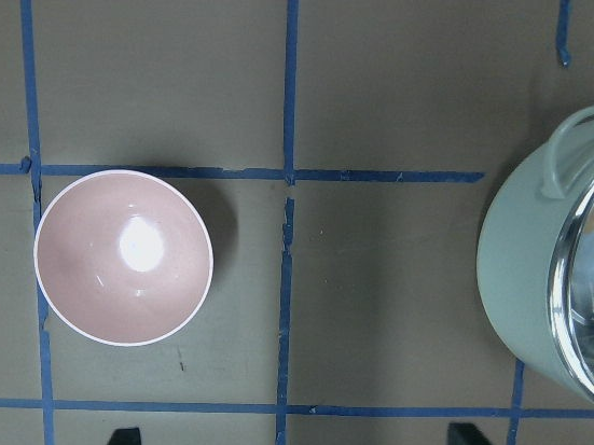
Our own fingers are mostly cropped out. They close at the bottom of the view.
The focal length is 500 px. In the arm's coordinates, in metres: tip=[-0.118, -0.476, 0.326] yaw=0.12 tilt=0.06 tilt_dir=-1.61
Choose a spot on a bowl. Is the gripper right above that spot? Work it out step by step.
Bowl: at (124, 259)
Where the gripper would land: (268, 263)
Offset right in the picture ≈ -0.138 m
Offset up in the picture ≈ 0.008 m
Picture right, in the arm's axes = (cos(yaw), sin(yaw)) = (cos(0.12), sin(0.12)) = (0.993, 0.120)
Picture up, in the arm's axes = (-sin(yaw), cos(yaw)) = (-0.120, 0.993)
Move = offset right × picture right + offset up × picture up = -0.138 × (0.993, 0.120) + 0.008 × (-0.120, 0.993) = (-0.138, -0.009) m
New position = tip + move = (-0.118, -0.476) + (-0.138, -0.009) = (-0.256, -0.485) m
Distance to move = √((-0.138)² + (-0.009)²) = 0.138 m
Lined up (within 0.02 m)? 0.138 ≥ 0.02, so no
